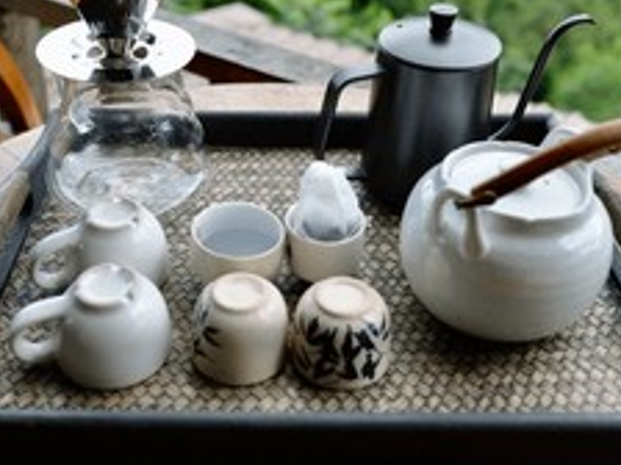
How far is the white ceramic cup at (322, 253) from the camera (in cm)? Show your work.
Edges: (286, 239), (367, 239)
Physical size: about 7.6 cm
Apparent size = 367 - 286 = 81 px
Focal length: about 770 px
Distance from the camera = focal length * physical size / apparent size = 770 * 7.6 / 81 = 72.2 cm
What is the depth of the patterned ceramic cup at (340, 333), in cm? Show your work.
Edges: (340, 275), (340, 390)
Physical size: about 9.3 cm
Apparent size = 390 - 275 = 115 px
Distance from the camera = focal length * physical size / apparent size = 770 * 9.3 / 115 = 62.3 cm
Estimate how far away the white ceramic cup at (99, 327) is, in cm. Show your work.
Edges: (9, 326), (171, 326)
Physical size: about 12.7 cm
Apparent size = 171 - 9 = 162 px
Distance from the camera = focal length * physical size / apparent size = 770 * 12.7 / 162 = 60.4 cm
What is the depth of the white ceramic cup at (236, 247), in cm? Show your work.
Edges: (188, 241), (285, 241)
Physical size: about 9.4 cm
Apparent size = 285 - 188 = 97 px
Distance from the camera = focal length * physical size / apparent size = 770 * 9.4 / 97 = 74.6 cm
